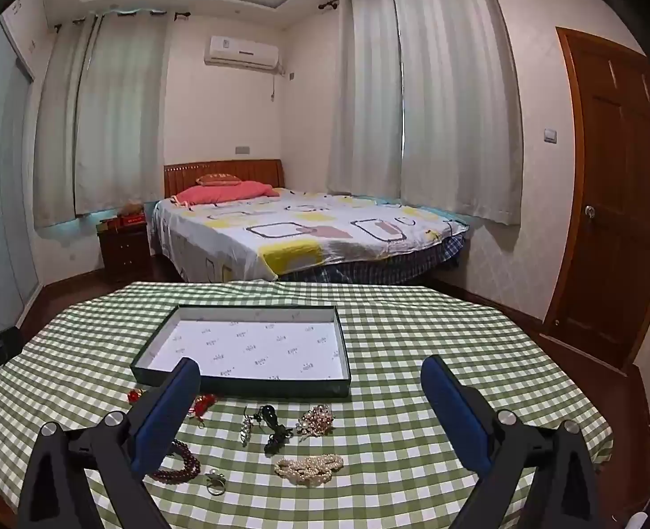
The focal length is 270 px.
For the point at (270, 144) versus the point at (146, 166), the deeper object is the point at (270, 144).
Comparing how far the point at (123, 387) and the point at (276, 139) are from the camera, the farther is the point at (276, 139).
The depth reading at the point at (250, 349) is 44 centimetres.
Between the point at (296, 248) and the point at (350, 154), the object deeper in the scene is the point at (350, 154).
